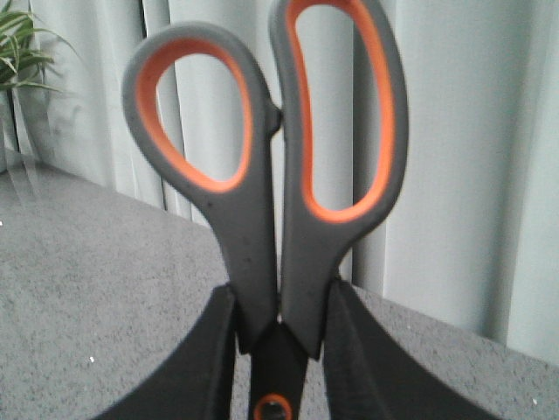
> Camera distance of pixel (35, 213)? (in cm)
65.9
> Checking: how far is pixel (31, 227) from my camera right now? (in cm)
61.3
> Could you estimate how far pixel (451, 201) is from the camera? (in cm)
36.2
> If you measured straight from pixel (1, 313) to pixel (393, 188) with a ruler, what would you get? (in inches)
17.1
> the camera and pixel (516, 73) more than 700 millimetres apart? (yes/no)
No.
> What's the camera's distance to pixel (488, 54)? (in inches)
12.8
